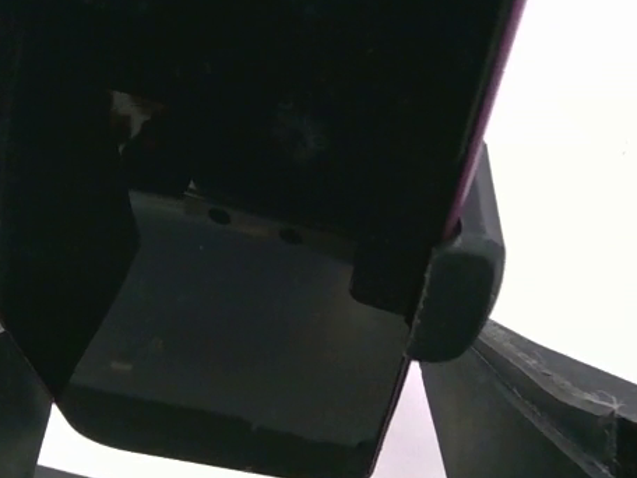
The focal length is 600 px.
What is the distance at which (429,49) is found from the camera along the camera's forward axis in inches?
2.44

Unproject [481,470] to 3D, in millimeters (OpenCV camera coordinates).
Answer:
(30, 43, 115)

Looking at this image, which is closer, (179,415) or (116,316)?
(116,316)

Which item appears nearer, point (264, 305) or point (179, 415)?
point (264, 305)

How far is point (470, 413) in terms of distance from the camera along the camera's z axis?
0.394ft

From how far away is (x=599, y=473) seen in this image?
79 millimetres

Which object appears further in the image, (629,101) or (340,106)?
(629,101)

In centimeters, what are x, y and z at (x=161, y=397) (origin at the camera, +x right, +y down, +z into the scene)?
(-3.1, 3.2, 11.7)

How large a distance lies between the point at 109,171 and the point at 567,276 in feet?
0.91

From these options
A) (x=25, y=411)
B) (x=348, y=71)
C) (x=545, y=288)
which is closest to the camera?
(x=348, y=71)

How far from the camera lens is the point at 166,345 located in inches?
4.10

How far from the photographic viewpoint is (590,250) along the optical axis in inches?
12.23

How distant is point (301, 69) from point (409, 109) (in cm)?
1.3

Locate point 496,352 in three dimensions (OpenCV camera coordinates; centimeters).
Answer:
(3.1, 2.0, 11.1)

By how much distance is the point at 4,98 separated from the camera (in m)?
0.07

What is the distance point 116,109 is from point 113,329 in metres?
0.05

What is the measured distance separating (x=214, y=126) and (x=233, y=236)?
1.8 cm

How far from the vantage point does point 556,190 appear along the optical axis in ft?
1.03

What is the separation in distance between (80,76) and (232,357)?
0.188ft

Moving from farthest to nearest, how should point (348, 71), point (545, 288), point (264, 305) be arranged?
point (545, 288), point (264, 305), point (348, 71)

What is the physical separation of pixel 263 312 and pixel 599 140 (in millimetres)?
275

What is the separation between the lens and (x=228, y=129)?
7.0 centimetres

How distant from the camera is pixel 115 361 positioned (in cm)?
10.9
